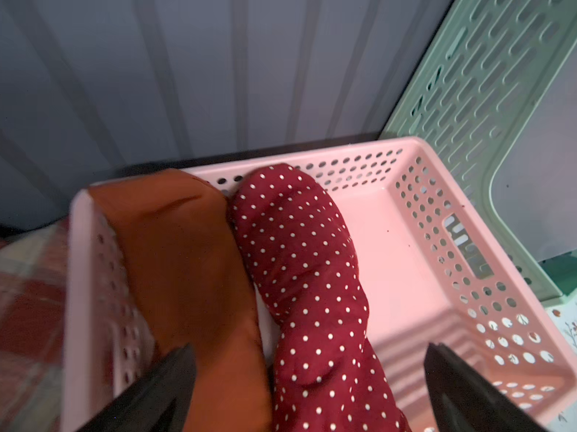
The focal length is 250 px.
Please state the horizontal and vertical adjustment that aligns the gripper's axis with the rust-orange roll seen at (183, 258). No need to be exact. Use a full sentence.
The alignment correction needed for the rust-orange roll seen at (183, 258) in the tool frame is 4 inches left and 1 inch down.
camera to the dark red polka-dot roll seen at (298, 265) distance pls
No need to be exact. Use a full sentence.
The camera sees the dark red polka-dot roll seen at (298, 265) at a depth of 8 inches.
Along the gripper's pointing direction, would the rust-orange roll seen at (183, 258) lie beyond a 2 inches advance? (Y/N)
Y.
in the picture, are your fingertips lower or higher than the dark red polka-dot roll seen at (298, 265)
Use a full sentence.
The fingertips are lower in the picture.
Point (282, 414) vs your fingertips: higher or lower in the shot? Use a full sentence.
In the shot, point (282, 414) appears lower than the fingertips.
